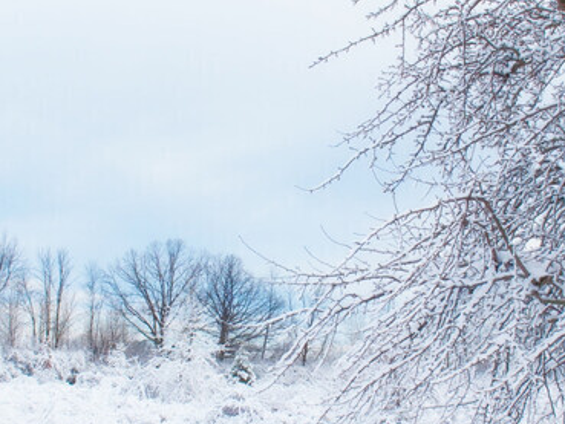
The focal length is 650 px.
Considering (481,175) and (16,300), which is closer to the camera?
(481,175)

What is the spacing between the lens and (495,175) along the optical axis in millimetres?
4166

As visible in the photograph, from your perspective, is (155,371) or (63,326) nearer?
(155,371)

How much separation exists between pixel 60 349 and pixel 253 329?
123ft

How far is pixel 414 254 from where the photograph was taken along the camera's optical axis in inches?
165

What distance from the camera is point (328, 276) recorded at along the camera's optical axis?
382 centimetres

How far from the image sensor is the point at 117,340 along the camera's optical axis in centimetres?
4600

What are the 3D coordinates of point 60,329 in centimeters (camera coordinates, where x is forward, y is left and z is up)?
(5922, 1992, -1055)

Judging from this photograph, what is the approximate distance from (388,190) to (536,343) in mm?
1365

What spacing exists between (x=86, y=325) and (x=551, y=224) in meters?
60.4

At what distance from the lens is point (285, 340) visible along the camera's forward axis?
4624mm

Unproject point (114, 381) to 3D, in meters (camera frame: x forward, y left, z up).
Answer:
(26.18, 6.66, -6.73)

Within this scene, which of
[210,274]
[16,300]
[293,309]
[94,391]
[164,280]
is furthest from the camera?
[16,300]

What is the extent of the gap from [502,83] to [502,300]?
5.32 ft

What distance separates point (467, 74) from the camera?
4.35 metres

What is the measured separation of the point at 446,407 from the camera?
12.7ft

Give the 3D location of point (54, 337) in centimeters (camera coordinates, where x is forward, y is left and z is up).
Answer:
(5662, 1956, -1074)

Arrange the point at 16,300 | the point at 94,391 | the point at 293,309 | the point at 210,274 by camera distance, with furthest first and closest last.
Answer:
the point at 16,300
the point at 210,274
the point at 94,391
the point at 293,309

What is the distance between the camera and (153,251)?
48909 mm

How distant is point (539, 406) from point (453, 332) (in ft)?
6.20

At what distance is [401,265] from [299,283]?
2.31 ft

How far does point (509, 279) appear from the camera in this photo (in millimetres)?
3967

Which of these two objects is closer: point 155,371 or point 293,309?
point 293,309
